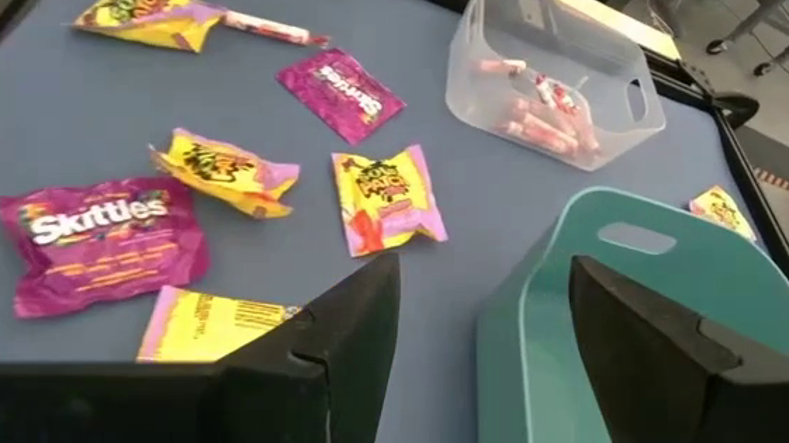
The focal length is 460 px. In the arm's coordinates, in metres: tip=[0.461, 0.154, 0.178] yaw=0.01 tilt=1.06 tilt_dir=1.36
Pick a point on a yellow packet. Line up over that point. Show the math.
Yellow packet: pixel (144, 13)
Going straight down, the gripper lands at: (341, 420)
Error right in the image ≈ -0.179 m
Error up in the image ≈ 0.235 m
Image right, in the arm's axes = (cos(yaw), sin(yaw)) = (cos(0.01), sin(0.01)) = (1.000, 0.010)
Image up, in the arm's axes = (-sin(yaw), cos(yaw)) = (-0.010, 1.000)
Move = error right × image right + error up × image up = -0.179 × (1.000, 0.010) + 0.235 × (-0.010, 1.000) = (-0.181, 0.233) m
New position = tip + move = (0.461, 0.154) + (-0.181, 0.233) = (0.280, 0.387) m
Length of the move = √((-0.181)² + 0.233²) = 0.295 m
Lined up before the move (within 0.02 m)? 0.295 ≥ 0.02, so no
